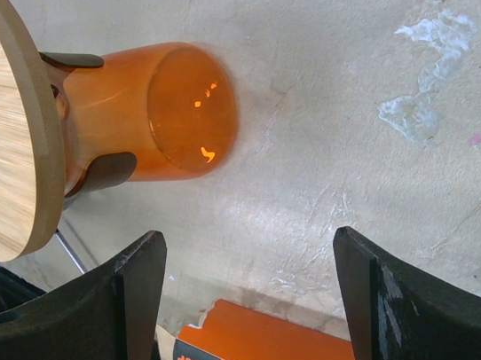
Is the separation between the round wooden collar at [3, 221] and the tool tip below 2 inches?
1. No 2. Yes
1. No

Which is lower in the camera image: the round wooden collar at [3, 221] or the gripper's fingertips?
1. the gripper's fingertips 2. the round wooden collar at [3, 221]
1. the gripper's fingertips

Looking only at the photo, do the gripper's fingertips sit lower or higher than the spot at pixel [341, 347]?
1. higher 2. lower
1. higher

